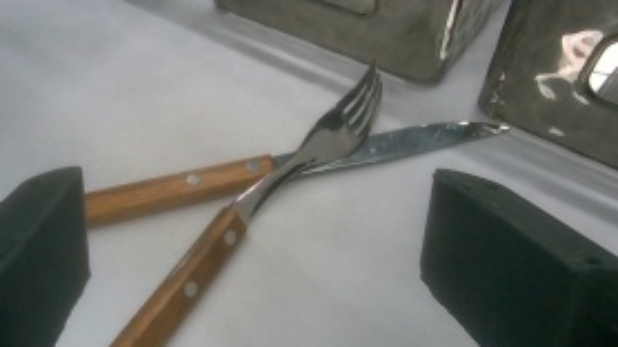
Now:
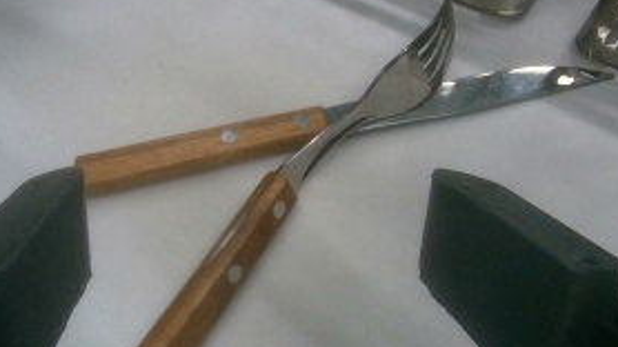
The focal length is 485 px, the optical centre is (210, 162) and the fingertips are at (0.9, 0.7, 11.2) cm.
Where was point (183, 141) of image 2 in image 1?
[155, 183]
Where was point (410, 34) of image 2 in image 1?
[341, 95]
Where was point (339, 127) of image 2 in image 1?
[281, 171]
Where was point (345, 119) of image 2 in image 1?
[287, 164]
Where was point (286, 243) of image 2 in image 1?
[237, 266]
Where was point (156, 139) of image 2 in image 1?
[134, 182]
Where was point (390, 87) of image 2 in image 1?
[323, 138]
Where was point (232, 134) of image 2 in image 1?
[195, 178]
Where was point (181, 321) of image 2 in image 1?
[144, 325]
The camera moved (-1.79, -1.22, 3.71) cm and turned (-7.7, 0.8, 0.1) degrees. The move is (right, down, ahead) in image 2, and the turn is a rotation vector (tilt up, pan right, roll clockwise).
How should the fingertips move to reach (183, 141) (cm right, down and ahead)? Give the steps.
In image 1: (155, 183)
Lens distortion: small
Corrected for the turn = (155, 183) rotated by (7.7, -0.8, -0.1) degrees = (148, 118)
Parallax in x = 148 - 183 = -35 px
Pixels from centre = 148 - 210 = -62 px
Depth = (focal length * move right - pixels from centre * move ahead) / parallax = (485 * (-1.79) - (-62) * 3.71) / (-35) = (-868.15 - (-230.02)) / (-35) = -638.13 / (-35) = 18.2 cm
Right of the camera = (x - centre x) * depth / focal length = (183 - 210) * 18.2 / 485 = -1.0 cm
Down from the camera = (y - centre y) * depth / focal length = (141 - 162) * 18.2 / 485 = -0.8 cm
Offset = (right, down, depth) - fingertips = (-1.0, -0.8, 18.2) - (0.9, 0.7, 11.2) = (-1.9, -1.5, 7.0) cm
Would the fingertips close on that exact spot? no
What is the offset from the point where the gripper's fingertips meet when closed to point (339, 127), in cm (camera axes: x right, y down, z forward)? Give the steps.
In image 1: (281, 171)
Lens distortion: small
Corrected for the turn = (281, 171) rotated by (7.7, -0.8, -0.1) degrees = (274, 105)
Parallax in x = 274 - 339 = -65 px
Pixels from centre = 274 - 210 = 64 px
Depth = (focal length * move right - pixels from centre * move ahead) / parallax = (485 * (-1.79) - 64 * 3.71) / (-65) = (-868.15 - 237.44) / (-65) = -1105.59 / (-65) = 17.0 cm
Right of the camera = (x - centre x) * depth / focal length = (339 - 210) * 17.0 / 485 = 4.5 cm
Down from the camera = (y - centre y) * depth / focal length = (127 - 162) * 17.0 / 485 = -1.2 cm
Offset = (right, down, depth) - fingertips = (4.5, -1.2, 17.0) - (0.9, 0.7, 11.2) = (3.6, -1.9, 5.8) cm
Would the fingertips close on that exact spot? no
